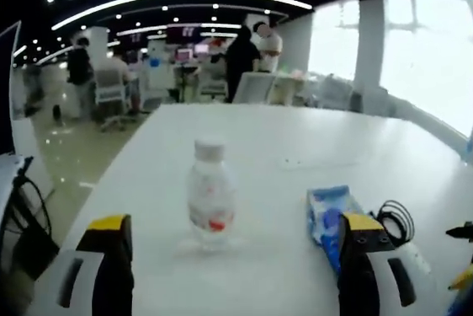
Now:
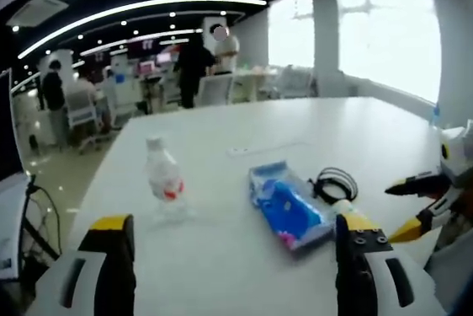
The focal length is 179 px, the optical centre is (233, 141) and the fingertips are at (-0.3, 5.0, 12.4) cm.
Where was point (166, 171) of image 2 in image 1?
[212, 188]
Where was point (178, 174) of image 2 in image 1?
[232, 202]
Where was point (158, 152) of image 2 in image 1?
[211, 165]
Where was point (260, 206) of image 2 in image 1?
[322, 245]
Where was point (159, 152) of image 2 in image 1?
[213, 164]
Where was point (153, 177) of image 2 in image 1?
[195, 200]
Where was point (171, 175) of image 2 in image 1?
[223, 200]
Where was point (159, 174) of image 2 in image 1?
[201, 190]
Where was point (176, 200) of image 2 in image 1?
[223, 231]
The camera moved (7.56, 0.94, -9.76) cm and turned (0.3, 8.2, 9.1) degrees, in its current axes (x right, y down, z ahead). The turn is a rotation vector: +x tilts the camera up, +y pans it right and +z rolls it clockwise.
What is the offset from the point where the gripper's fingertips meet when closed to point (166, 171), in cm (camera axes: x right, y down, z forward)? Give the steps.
In image 1: (212, 188)
Lens distortion: too large to triangulate
Estimated depth ~ 26.7 cm
Right of the camera ~ -10.6 cm
Down from the camera ~ 4.9 cm
Offset = (right, down, depth) - fingertips = (-10.6, 4.9, 26.7) - (-0.3, 5.0, 12.4) = (-10.3, -0.1, 14.3) cm
Would the fingertips close on that exact spot? no
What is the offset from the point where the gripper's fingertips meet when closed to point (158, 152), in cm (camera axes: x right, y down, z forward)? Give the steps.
In image 1: (211, 165)
Lens distortion: too large to triangulate
Estimated depth ~ 25.8 cm
Right of the camera ~ -11.5 cm
Down from the camera ~ 1.8 cm
Offset = (right, down, depth) - fingertips = (-11.5, 1.8, 25.8) - (-0.3, 5.0, 12.4) = (-11.2, -3.2, 13.4) cm
Would the fingertips close on that exact spot? no
